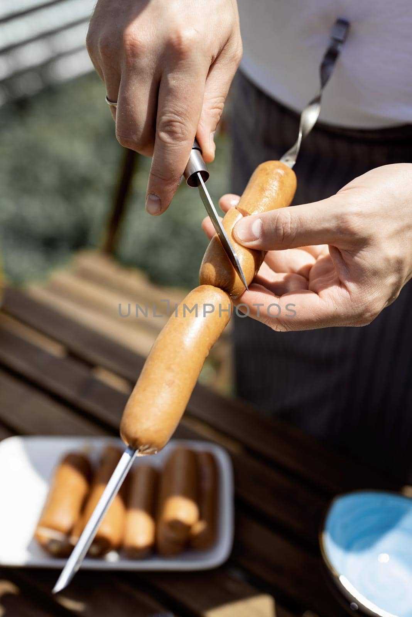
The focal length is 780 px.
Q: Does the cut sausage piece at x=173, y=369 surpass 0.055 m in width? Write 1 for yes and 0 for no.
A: 0
